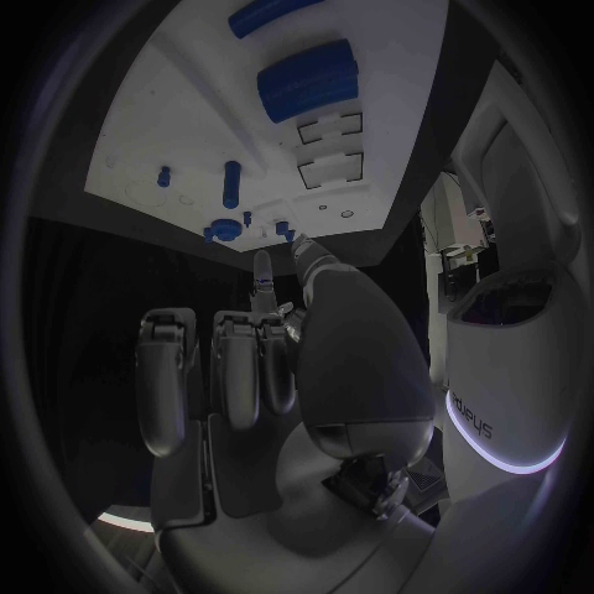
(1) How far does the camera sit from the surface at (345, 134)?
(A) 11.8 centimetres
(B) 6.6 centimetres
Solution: (A) 11.8 centimetres
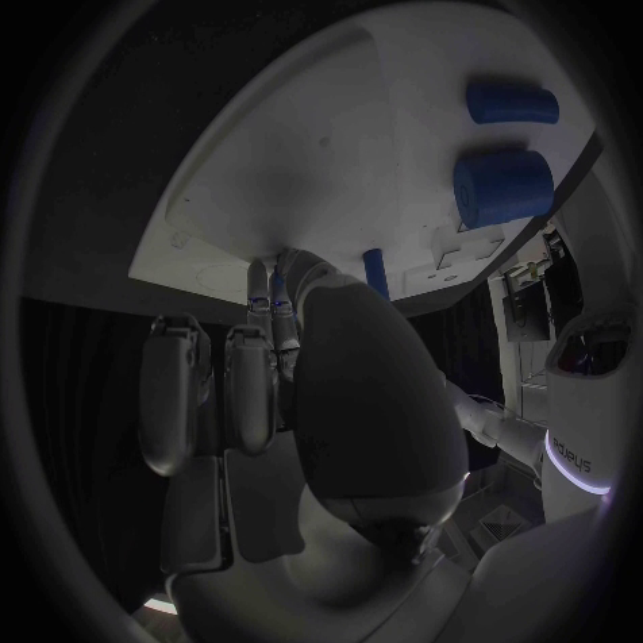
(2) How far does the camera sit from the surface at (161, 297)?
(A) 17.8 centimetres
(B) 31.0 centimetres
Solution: (A) 17.8 centimetres
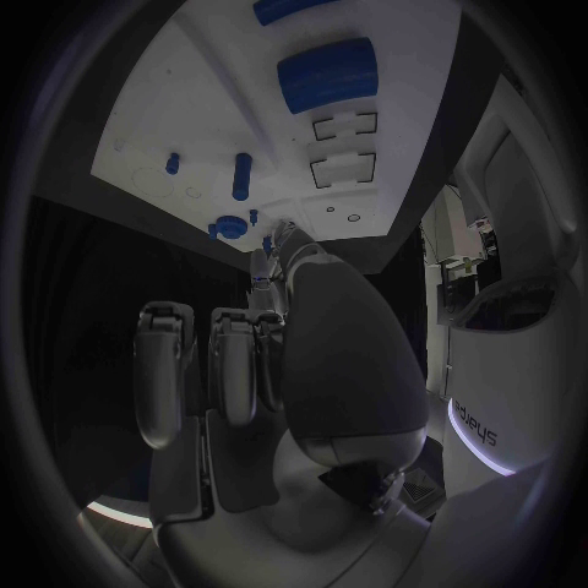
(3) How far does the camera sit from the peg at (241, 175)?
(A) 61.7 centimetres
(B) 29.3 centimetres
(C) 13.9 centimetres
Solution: (C) 13.9 centimetres
